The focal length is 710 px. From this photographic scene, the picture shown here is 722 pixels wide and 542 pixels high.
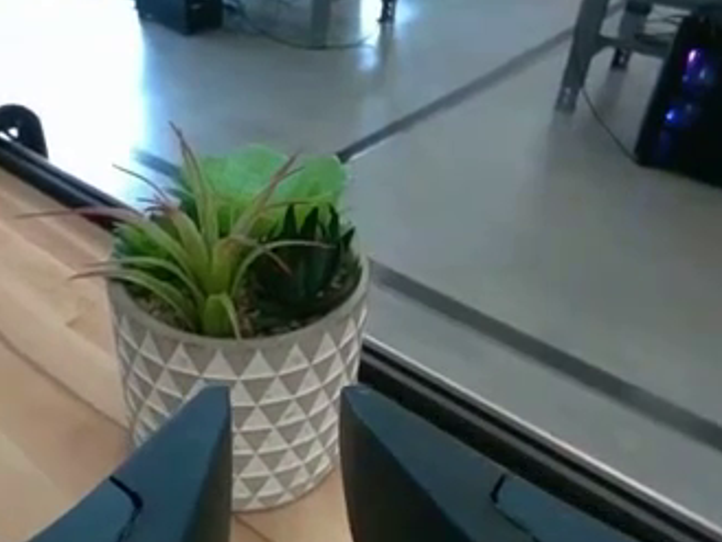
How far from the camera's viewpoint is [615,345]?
1.91 m

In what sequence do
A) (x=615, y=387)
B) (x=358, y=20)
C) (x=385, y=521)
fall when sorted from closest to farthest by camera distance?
(x=385, y=521) → (x=615, y=387) → (x=358, y=20)

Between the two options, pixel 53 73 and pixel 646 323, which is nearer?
pixel 646 323

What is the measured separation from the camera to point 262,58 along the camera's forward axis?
3243 millimetres

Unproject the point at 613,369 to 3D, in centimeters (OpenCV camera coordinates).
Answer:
(59.3, 24.1, 184.1)

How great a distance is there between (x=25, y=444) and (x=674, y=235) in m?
2.29

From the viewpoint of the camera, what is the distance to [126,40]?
10.794 ft

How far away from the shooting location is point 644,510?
1.317 feet

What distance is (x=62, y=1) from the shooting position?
12.102 ft

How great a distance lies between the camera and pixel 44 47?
10.300ft

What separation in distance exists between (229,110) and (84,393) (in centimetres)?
247.3

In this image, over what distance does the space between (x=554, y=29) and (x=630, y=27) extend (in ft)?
2.81

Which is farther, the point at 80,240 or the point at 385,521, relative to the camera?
the point at 80,240

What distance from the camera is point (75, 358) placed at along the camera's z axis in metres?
0.45

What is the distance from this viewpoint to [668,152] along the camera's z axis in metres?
2.68

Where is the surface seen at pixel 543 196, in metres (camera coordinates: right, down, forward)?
(0.574, -0.240, 2.476)

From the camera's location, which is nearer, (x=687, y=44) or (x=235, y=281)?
(x=235, y=281)

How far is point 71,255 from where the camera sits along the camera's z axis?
0.54 metres

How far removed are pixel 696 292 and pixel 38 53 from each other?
276.4 cm

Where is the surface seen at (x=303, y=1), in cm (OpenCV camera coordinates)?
(-29.6, -133.2, 358.0)

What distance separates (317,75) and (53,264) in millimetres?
2729

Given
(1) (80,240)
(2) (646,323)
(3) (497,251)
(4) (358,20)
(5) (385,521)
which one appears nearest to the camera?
(5) (385,521)

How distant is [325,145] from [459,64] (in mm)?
1034
